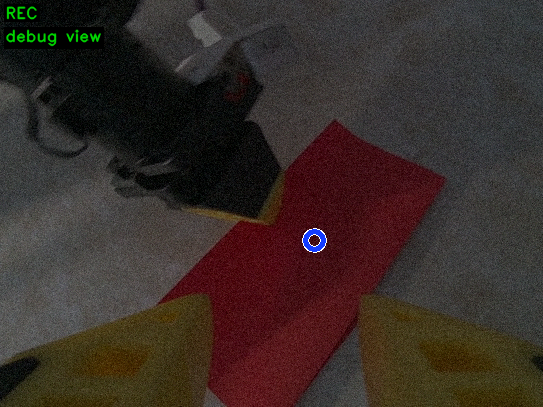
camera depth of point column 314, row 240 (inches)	10.8
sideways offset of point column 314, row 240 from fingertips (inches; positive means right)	0.8
